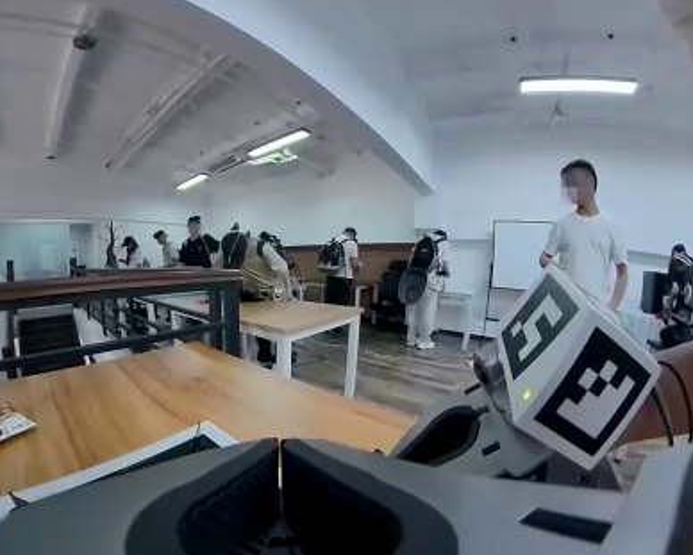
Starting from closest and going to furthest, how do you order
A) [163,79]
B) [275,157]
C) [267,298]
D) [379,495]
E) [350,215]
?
[379,495]
[267,298]
[163,79]
[275,157]
[350,215]

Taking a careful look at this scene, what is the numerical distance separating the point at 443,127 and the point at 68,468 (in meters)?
4.696

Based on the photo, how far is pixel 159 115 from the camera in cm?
295.1

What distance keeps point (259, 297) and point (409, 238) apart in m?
2.866

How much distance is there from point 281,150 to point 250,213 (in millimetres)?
1824

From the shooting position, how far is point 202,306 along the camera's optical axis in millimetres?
1418

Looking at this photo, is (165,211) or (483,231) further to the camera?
(165,211)

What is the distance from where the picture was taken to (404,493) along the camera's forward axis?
0.062m

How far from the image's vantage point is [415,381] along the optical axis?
247.2cm

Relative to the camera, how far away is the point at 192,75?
2503mm

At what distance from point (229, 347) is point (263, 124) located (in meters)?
3.946

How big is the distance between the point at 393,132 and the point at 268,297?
1.930 metres

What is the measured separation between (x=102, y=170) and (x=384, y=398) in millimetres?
6110

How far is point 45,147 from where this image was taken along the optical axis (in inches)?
99.02

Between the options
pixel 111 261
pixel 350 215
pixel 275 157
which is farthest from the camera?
pixel 350 215

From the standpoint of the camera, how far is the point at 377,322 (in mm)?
4376

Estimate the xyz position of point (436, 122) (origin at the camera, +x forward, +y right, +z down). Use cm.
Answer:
(381.2, 138.4, -225.1)

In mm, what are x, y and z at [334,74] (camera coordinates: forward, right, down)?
(1637, -10, -1364)

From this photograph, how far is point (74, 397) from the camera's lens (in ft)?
1.084

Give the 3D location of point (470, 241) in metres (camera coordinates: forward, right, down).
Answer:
(3.793, 1.724, -0.506)

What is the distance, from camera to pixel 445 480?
66 mm

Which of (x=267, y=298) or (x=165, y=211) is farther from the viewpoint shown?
(x=165, y=211)

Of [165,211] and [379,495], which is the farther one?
[165,211]
